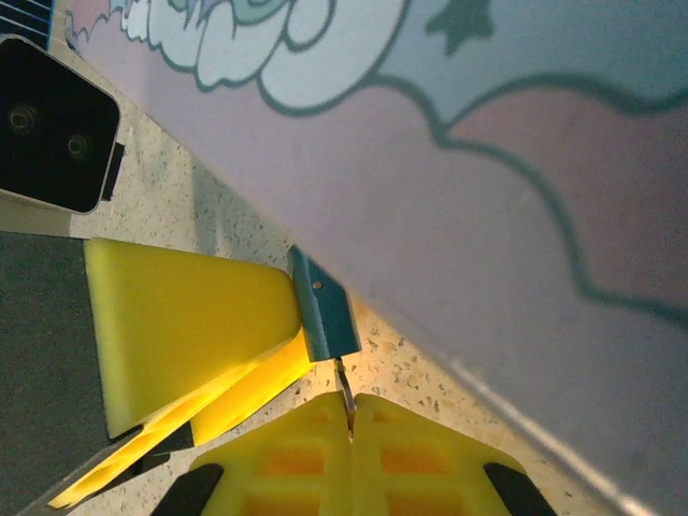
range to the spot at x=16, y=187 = 12 cm.
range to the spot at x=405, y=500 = 6 cm.
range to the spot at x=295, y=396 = 15 cm.
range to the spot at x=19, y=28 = 57 cm.
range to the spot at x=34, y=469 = 7 cm.
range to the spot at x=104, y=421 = 7 cm.
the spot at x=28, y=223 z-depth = 13 cm.
